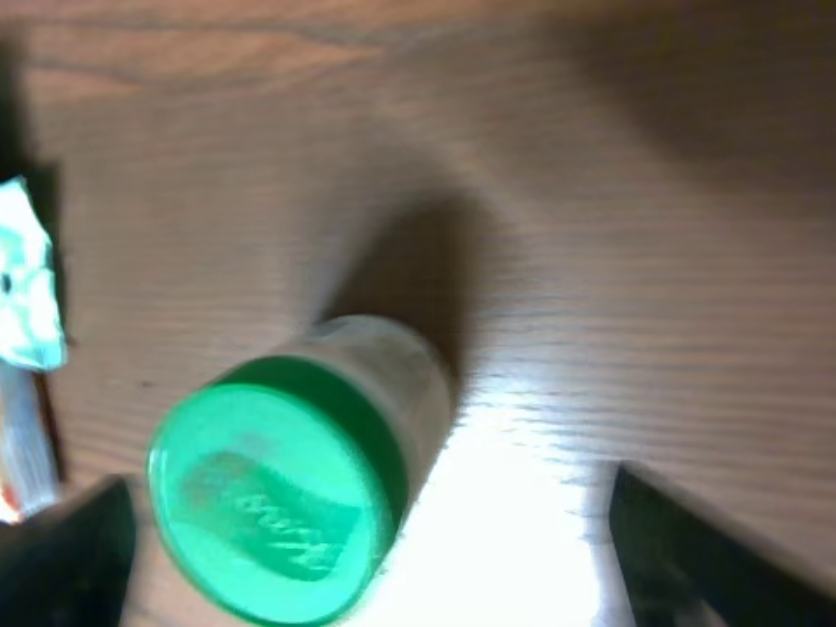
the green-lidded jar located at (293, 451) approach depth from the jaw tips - 0.03 m.
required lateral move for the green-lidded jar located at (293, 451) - Left.
